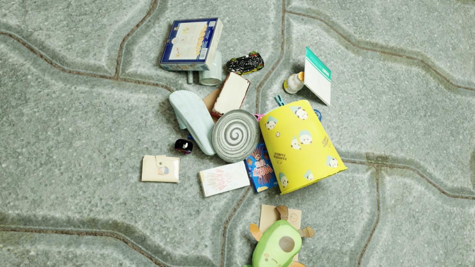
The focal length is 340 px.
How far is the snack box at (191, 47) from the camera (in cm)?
114.5
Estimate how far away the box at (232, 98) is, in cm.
115.6
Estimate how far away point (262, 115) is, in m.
1.218
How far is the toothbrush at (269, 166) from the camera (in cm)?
119.0
